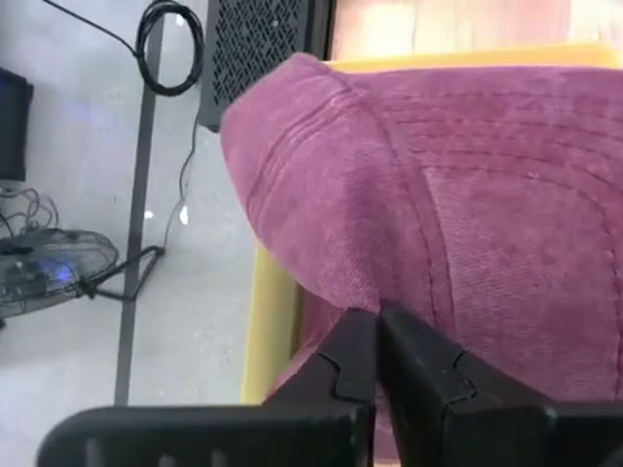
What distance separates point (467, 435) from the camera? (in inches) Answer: 2.0
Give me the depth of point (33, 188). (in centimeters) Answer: 186.1
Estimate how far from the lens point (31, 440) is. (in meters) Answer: 1.804
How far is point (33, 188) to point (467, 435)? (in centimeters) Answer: 219.3
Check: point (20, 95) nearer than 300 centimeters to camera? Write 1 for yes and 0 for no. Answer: 1
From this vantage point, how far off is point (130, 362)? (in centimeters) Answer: 153.6
